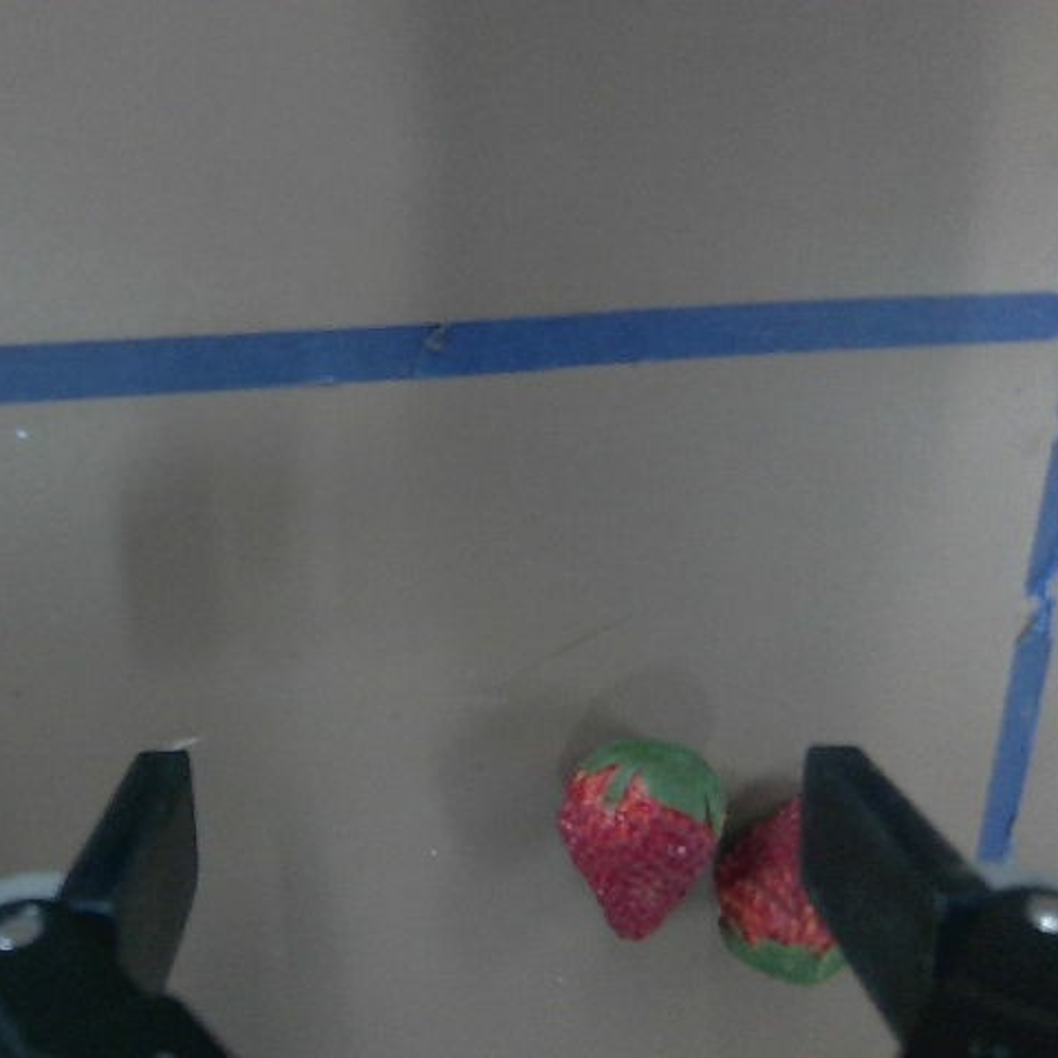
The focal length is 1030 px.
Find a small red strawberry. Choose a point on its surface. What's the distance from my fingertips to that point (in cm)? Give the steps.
Where the fingertips would meet: pixel (495, 776), depth ~ 15.9 cm
Small red strawberry: pixel (646, 810), depth ~ 19.6 cm
Ahead = object depth - fingertip depth = 19.6 - 15.9 = 3.7 cm
Right of the fingertips ~ 3.1 cm
Down from the fingertips ~ 1.5 cm
Total distance = sqrt(ahead**2 + right**2 + down**2) = sqrt(3.7**2 + 3.1**2 + 1.5**2) = 5.1 cm
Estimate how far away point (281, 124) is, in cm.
16.9
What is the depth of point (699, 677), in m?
0.217
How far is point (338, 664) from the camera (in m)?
0.200
